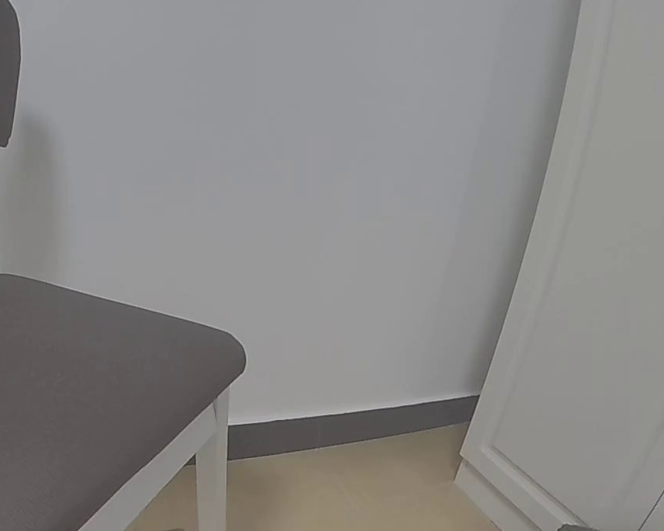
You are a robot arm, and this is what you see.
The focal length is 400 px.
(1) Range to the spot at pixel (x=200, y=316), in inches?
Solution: 26.9 in
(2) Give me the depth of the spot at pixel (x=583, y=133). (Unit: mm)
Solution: 586 mm
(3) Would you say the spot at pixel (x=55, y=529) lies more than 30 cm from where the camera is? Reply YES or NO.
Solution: NO
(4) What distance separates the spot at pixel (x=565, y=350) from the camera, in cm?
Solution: 58.3 cm
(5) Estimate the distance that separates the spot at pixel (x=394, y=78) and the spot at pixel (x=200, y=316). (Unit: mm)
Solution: 551 mm
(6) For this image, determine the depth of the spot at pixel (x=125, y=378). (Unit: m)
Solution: 0.264 m
